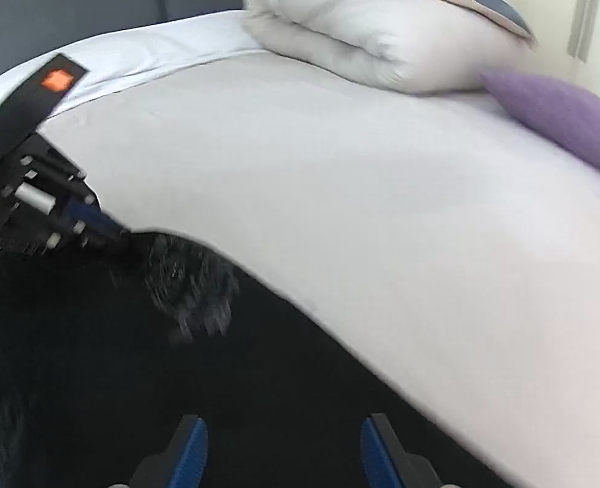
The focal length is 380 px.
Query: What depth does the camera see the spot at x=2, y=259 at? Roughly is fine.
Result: 290 millimeters
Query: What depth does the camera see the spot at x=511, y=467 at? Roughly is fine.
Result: 186 millimeters
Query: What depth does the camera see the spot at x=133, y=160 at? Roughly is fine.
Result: 495 millimeters
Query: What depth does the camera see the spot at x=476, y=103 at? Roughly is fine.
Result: 779 millimeters
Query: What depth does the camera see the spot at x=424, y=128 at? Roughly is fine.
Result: 608 millimeters
